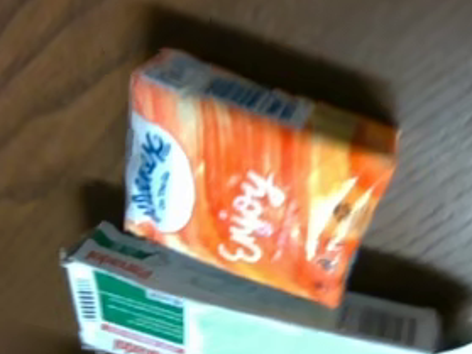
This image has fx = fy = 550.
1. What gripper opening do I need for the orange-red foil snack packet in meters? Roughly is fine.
0.07 m
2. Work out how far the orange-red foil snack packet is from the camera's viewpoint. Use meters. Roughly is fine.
0.15 m
